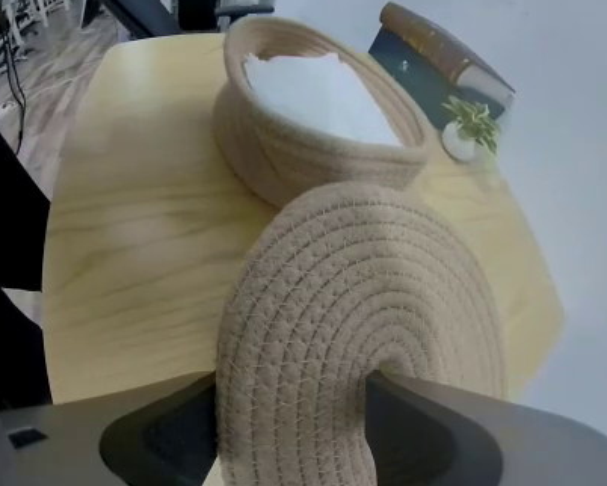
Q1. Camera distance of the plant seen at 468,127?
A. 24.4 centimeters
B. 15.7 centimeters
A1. A

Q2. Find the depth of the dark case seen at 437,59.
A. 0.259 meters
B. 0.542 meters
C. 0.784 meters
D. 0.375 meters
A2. A

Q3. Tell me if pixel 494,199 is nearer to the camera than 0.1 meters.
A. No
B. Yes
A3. A

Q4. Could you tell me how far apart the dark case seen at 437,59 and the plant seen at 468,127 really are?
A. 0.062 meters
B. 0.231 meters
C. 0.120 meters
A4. C

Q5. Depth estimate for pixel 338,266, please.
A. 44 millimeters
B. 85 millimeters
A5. B

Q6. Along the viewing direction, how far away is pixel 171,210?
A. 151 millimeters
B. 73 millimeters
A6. A

